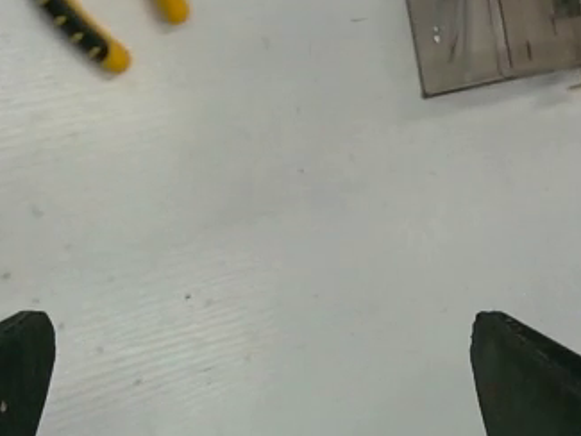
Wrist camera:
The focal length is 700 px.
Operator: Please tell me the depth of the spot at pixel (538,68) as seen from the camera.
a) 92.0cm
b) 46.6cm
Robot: b
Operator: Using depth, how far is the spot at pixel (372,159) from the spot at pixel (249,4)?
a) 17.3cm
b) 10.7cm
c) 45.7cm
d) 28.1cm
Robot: b
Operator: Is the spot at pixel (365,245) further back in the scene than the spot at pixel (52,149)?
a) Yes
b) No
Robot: a
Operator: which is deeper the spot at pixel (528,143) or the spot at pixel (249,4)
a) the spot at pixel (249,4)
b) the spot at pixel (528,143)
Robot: b
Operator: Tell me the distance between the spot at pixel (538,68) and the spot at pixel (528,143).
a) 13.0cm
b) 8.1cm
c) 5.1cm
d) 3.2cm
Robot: c
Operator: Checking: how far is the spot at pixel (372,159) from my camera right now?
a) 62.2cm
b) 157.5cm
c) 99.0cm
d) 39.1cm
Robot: d
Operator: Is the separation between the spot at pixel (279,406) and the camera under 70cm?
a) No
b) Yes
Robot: b
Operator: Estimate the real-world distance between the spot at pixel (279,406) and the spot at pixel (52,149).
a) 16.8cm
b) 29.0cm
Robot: a
